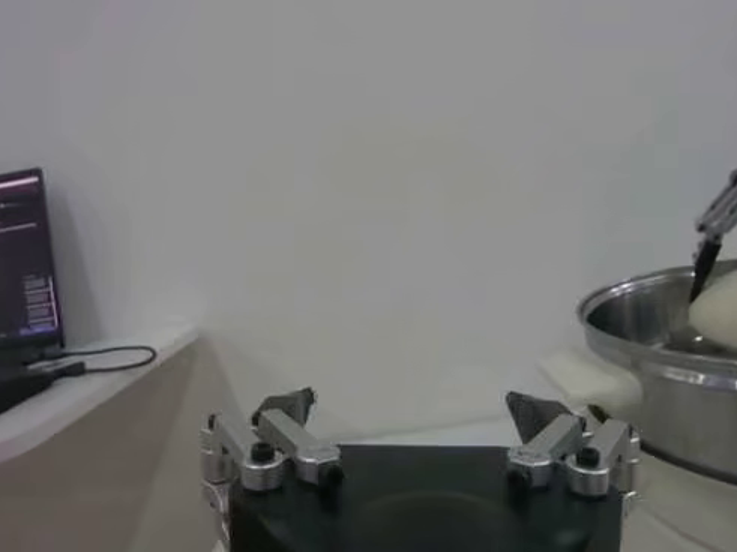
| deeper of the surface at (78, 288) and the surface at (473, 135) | the surface at (78, 288) |
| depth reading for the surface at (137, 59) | 709 mm |
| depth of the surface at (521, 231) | 660 mm |
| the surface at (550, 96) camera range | 636 mm |
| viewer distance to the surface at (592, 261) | 651 mm |
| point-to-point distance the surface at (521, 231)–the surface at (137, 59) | 589 mm |
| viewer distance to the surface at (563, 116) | 635 mm |
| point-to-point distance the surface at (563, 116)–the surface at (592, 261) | 197 mm |
